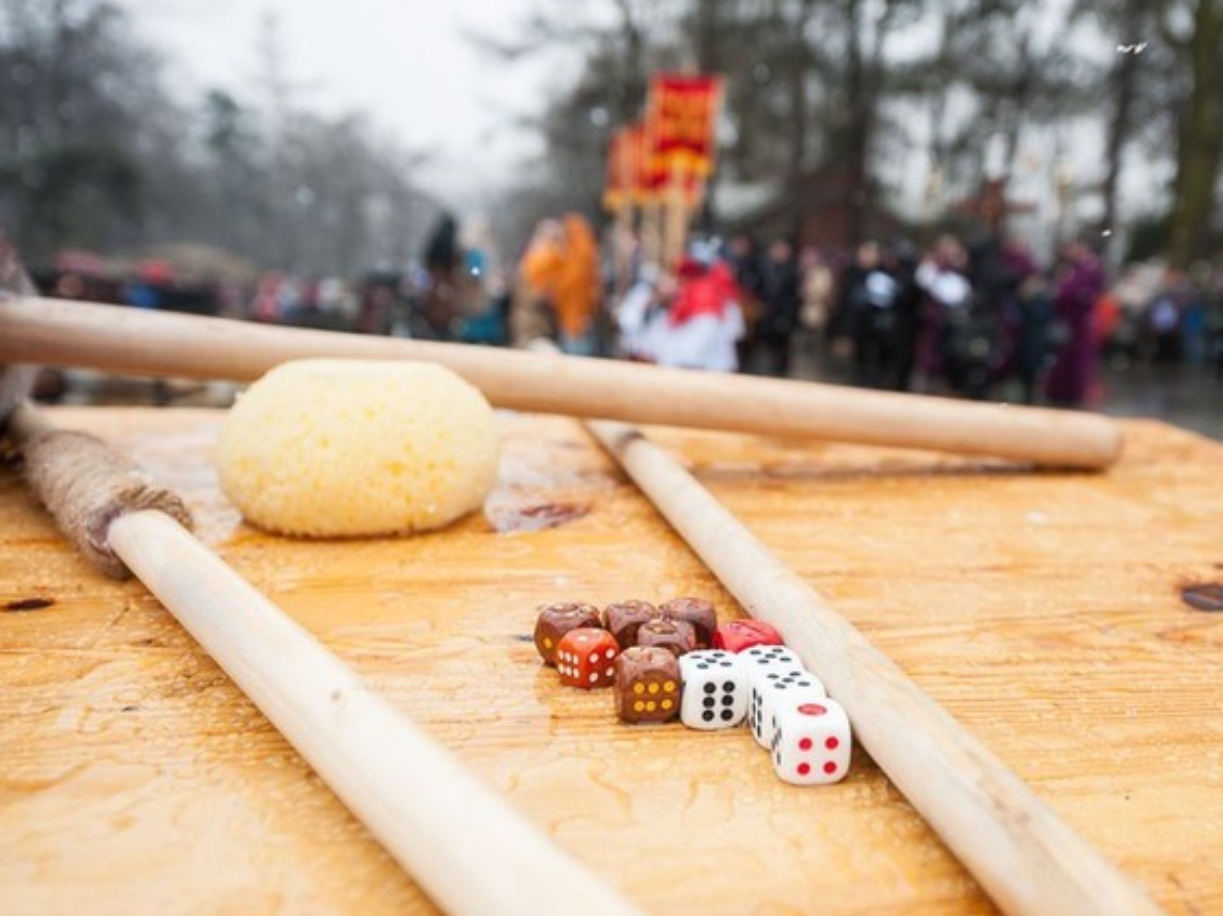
Query: As seen in the photo, which lies farther from the camera: the rope wrapped around stick near x=87, y=486 or the wooden stick near x=544, y=384?
[a] the wooden stick
[b] the rope wrapped around stick
Result: a
Query: I need the length of the white sponge-like pastry.
[a] 12.2 cm
[b] 6.2 cm
Result: a
Query: The rope wrapped around stick near x=87, y=486 — how wide is it in reality?
[a] 0.9 cm
[b] 0.4 cm
[c] 1.8 cm
[d] 3.8 cm
Result: d
